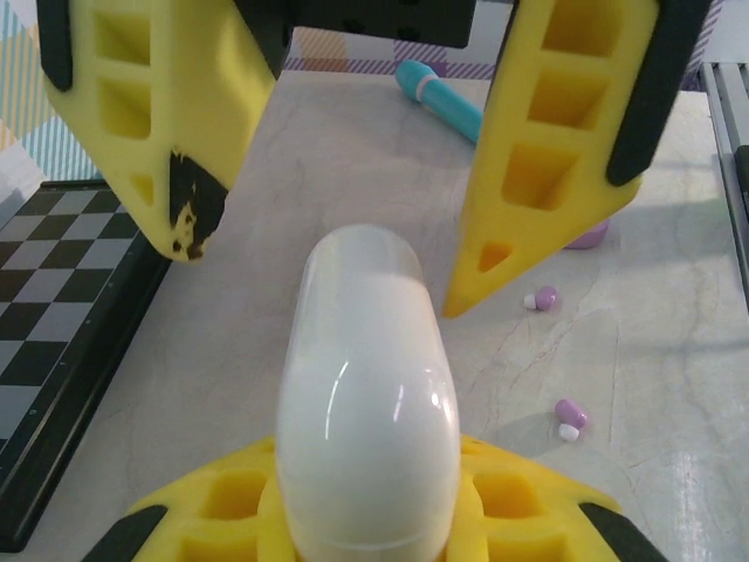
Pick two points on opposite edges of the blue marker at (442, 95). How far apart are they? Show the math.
Physical span: about 3.5 cm
Edge pixels: (432, 110), (449, 87)
Span in the image = sqrt((449 - 432)^2 + (110 - 87)^2) = 29 px
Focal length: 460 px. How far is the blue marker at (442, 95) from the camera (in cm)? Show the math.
Distance from the camera = focal length * physical span / span in the image = 460 * 3.5 / 29 = 55.5 cm
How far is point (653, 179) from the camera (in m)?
0.471
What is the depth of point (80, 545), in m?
0.296
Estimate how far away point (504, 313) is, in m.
0.380
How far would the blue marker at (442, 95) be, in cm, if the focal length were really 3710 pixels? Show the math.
Distance from the camera = focal length * physical span / span in the image = 3710 * 3.5 / 29 = 447.8 cm
